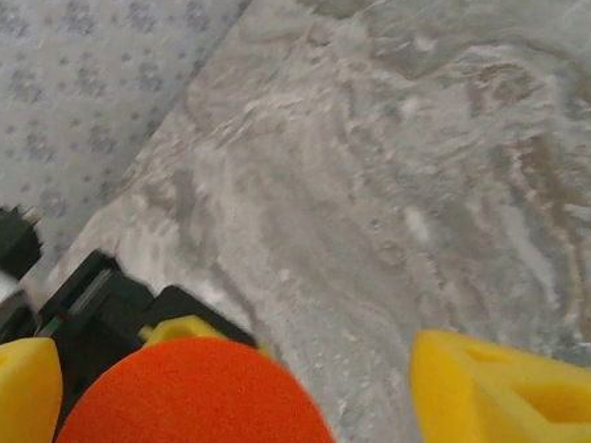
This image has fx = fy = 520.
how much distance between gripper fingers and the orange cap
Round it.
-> 1 centimetre.
